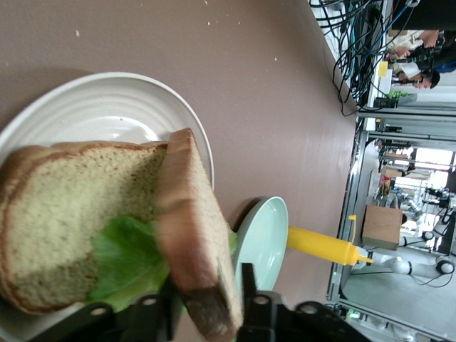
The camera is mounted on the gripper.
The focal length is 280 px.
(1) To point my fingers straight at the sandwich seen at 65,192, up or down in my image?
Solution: up
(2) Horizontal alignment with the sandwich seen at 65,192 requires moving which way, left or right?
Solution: left
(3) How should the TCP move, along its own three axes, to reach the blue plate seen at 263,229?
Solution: right: 0.069 m, down: 0.063 m, forward: 0.316 m
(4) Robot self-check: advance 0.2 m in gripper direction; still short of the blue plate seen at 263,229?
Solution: yes
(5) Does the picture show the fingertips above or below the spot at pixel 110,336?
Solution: above
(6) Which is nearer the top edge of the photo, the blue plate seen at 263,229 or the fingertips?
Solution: the blue plate seen at 263,229
